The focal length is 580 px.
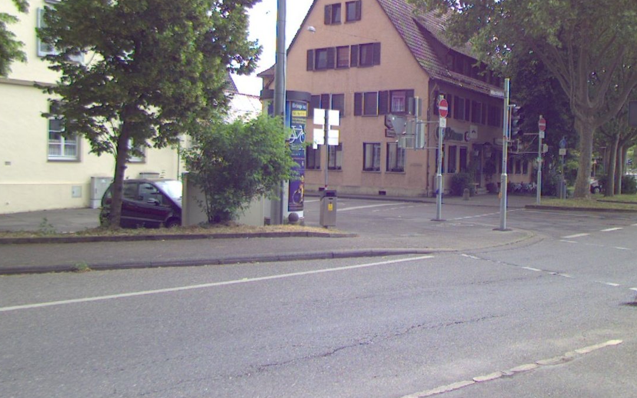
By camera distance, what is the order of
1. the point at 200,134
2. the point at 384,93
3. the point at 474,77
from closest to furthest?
the point at 200,134
the point at 384,93
the point at 474,77

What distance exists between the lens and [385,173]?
33.6 m

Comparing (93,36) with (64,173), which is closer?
(93,36)

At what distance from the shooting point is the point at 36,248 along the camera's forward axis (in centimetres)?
916

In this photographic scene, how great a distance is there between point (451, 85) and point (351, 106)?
6.22 meters

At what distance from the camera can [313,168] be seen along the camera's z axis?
36.8 m

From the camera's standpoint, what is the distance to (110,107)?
10.4 metres

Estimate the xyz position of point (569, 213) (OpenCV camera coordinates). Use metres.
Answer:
(9.52, 0.53, 21.35)

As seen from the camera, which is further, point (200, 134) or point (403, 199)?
point (403, 199)

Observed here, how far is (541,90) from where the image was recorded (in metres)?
34.7

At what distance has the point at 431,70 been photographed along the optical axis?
104ft

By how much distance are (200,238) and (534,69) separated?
98.3 feet

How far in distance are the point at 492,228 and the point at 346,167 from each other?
809 inches

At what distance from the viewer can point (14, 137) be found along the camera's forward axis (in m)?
21.8

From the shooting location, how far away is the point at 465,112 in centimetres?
3619

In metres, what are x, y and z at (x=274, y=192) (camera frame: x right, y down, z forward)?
(-1.09, -0.17, 14.85)

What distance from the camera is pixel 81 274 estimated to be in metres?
7.96

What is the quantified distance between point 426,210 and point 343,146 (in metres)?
13.9

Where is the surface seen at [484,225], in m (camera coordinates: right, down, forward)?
(4.61, 0.70, 15.80)

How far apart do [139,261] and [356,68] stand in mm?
27447

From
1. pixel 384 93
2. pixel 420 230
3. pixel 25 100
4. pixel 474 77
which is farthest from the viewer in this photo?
pixel 474 77

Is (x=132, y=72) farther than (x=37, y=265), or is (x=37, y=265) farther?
(x=132, y=72)

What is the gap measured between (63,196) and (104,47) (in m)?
13.3
